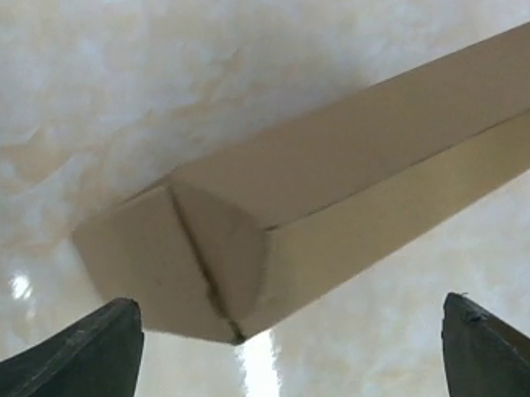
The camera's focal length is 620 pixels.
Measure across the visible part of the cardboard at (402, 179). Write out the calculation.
Real size ≈ 6.6 cm
Opposite edges: (352, 94), (431, 228)
Size in pixels = √((431 - 352)² + (228 - 94)²) = 156 px
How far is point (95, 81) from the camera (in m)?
0.394
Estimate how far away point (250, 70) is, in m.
0.442
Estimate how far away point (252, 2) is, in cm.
44.8
